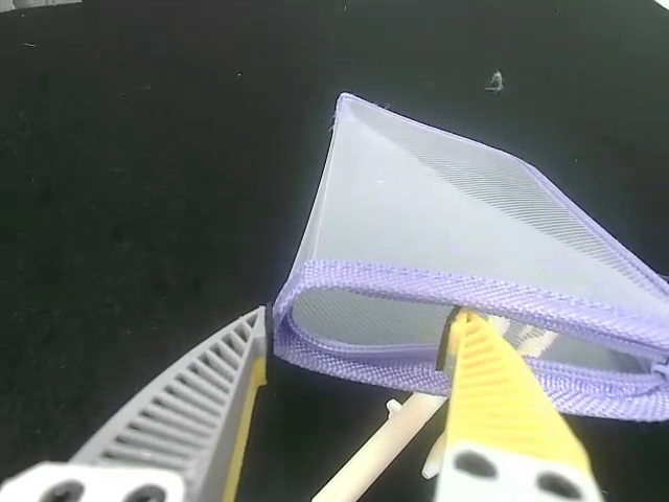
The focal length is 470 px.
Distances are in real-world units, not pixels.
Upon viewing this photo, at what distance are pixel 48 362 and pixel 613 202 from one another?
0.346 metres

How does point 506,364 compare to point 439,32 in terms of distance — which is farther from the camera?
point 439,32

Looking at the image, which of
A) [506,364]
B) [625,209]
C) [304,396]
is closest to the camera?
[506,364]

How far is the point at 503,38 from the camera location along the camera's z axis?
428 mm

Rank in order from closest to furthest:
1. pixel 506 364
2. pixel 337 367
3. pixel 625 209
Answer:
1. pixel 506 364
2. pixel 337 367
3. pixel 625 209

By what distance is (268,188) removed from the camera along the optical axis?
0.954ft

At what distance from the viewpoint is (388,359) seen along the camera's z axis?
159 mm

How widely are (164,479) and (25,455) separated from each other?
161mm

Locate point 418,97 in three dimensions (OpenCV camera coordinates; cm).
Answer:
(7.2, -11.2, 36.2)

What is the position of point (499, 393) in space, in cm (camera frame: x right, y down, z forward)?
(3.6, 3.0, 9.8)

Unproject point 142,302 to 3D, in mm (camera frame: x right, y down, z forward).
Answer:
(-89, 29, 236)

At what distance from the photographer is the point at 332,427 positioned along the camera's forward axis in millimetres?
212

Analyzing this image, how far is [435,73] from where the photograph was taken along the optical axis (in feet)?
1.258

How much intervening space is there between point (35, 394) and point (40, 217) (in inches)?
3.94

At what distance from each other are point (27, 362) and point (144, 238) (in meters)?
0.080

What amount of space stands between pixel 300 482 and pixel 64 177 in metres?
0.212

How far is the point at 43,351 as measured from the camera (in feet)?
0.709

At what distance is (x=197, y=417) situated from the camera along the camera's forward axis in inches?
3.66

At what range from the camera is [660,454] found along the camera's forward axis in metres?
0.220

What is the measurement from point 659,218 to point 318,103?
0.802 feet

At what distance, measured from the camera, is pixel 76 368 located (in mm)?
214

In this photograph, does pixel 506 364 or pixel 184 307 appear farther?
pixel 184 307

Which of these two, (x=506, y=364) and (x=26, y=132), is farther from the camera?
(x=26, y=132)
